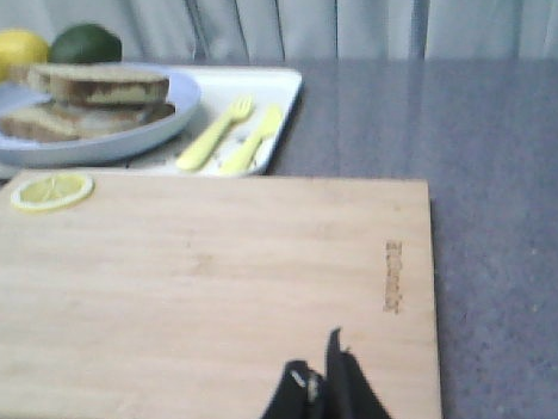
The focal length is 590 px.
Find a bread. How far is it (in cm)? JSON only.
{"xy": [85, 85], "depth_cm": 49.6}
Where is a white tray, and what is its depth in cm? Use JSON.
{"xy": [271, 85], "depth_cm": 67.9}
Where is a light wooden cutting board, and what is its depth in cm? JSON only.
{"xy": [138, 315], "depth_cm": 32.8}
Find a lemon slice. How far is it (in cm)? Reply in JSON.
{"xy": [59, 190], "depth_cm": 44.8}
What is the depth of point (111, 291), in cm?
34.8
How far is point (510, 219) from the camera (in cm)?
43.1
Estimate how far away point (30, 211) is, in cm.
42.7
